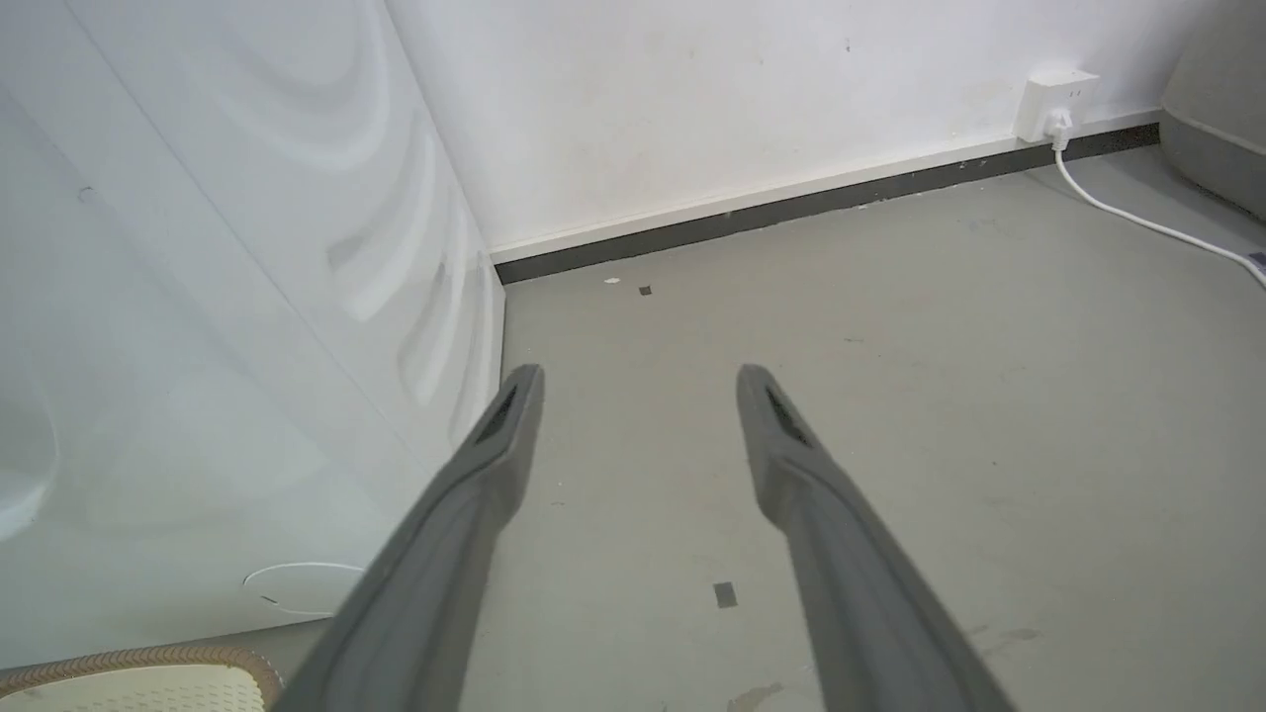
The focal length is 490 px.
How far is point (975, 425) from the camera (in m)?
0.506
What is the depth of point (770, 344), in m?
0.636
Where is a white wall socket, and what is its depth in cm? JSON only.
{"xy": [1056, 90], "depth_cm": 69.2}
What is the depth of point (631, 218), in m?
0.778
